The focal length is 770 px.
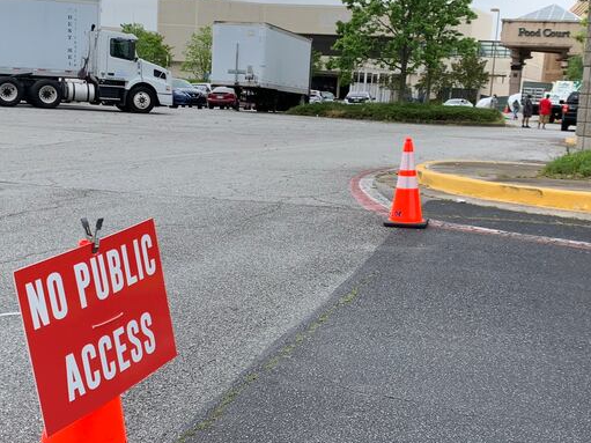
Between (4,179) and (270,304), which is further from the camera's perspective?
(4,179)

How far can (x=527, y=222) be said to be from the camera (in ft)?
26.9

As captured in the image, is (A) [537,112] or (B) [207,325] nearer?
(B) [207,325]

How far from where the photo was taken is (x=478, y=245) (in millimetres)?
7010

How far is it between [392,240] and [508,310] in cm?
210

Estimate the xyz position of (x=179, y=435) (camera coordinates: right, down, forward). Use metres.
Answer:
(-0.48, 0.89, 3.20)

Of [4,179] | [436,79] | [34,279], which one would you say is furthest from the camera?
[436,79]

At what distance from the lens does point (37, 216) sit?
7.51 meters

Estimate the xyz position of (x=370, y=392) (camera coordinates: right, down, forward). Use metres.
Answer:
(0.36, 0.83, 3.70)

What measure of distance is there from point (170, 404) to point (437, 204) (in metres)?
6.24

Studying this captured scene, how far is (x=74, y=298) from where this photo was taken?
240cm

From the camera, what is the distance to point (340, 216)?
821 cm

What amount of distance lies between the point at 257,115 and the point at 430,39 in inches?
391

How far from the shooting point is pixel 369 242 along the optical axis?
22.9ft

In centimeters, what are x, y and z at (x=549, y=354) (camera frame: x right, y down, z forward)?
(143, 75, 432)

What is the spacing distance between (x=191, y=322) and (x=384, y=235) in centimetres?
308

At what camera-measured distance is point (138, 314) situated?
273 cm

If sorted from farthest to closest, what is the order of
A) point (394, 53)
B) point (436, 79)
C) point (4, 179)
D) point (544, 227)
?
point (436, 79) → point (394, 53) → point (4, 179) → point (544, 227)

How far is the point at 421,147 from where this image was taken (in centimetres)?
1930

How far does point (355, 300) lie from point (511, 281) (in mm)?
1389

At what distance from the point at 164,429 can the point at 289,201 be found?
5.89 meters

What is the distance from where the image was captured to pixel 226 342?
4.31 m
